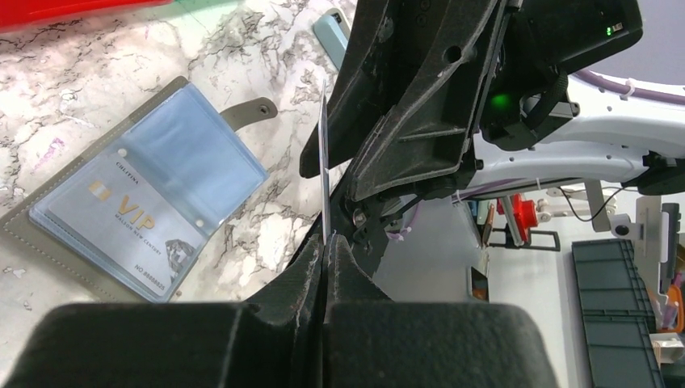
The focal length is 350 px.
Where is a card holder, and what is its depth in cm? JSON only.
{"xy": [134, 206], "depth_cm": 22.8}
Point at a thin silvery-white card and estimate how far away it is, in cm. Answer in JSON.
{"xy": [110, 206], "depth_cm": 21.5}
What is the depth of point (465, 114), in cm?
18.6
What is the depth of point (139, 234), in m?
0.228
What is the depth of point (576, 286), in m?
2.390
